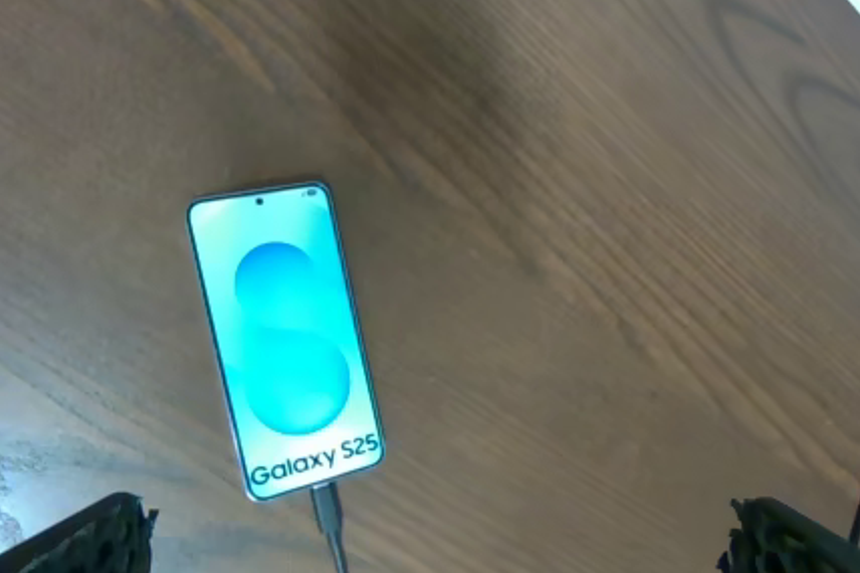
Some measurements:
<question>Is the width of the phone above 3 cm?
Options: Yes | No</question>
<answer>Yes</answer>
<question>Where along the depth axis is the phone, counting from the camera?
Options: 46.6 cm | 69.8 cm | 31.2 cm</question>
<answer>31.2 cm</answer>
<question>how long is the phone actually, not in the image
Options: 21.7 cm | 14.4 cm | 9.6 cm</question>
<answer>14.4 cm</answer>
